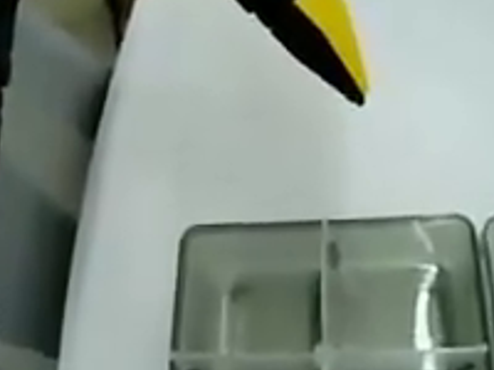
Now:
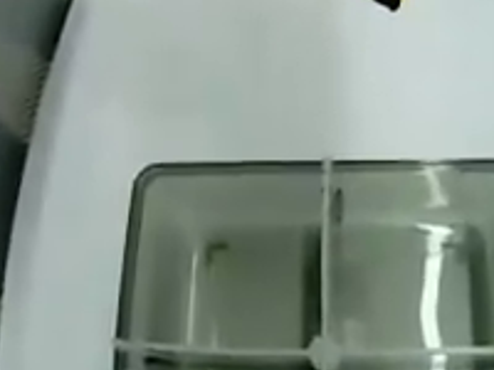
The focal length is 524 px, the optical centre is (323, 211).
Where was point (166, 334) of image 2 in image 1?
[202, 359]
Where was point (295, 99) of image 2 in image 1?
[298, 171]
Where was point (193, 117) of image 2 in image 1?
[217, 187]
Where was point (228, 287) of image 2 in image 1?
[250, 321]
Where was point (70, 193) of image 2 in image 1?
[118, 250]
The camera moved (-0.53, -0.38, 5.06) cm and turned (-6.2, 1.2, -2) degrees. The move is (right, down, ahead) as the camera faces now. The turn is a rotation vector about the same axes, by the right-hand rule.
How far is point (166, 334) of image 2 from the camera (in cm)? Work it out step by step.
Same point in image 1: (202, 359)
Lens distortion: too large to triangulate
Estimated depth ≈ 17.4 cm
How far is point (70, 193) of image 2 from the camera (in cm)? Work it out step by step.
Same point in image 1: (118, 250)
Lens distortion: too large to triangulate
Estimated depth ≈ 19.8 cm
